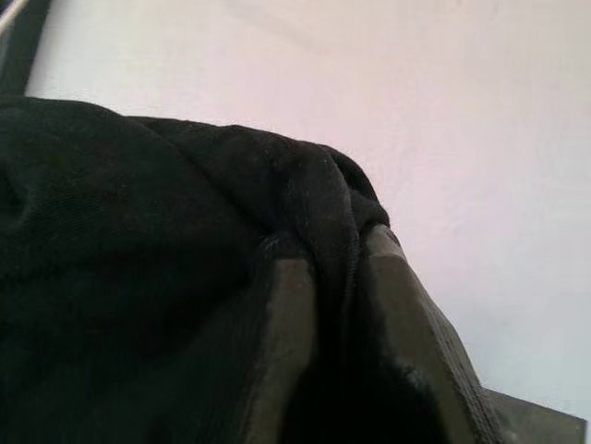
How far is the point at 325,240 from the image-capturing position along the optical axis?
0.075m

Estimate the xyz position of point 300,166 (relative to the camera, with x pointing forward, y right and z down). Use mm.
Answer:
(90, 1, -12)

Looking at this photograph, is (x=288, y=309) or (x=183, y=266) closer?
(x=288, y=309)

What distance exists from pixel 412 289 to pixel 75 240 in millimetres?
76

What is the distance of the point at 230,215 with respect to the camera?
9.6cm

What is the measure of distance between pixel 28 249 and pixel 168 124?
1.97 inches

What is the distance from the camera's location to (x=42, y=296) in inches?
3.52

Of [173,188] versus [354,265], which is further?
[173,188]

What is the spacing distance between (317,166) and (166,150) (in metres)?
0.043

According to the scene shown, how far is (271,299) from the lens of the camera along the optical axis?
6.3 centimetres

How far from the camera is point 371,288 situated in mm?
66

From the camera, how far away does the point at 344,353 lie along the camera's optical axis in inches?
2.81

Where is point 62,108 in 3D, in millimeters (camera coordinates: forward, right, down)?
(100, -62, -29)

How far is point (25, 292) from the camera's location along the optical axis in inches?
3.51

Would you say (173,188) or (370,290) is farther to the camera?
(173,188)

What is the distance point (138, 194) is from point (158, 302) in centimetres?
2.7

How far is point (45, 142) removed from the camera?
0.301 ft

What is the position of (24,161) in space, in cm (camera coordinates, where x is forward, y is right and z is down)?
(8.8, -6.4, -1.3)

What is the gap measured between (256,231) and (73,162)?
48mm

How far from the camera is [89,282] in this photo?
0.090 m
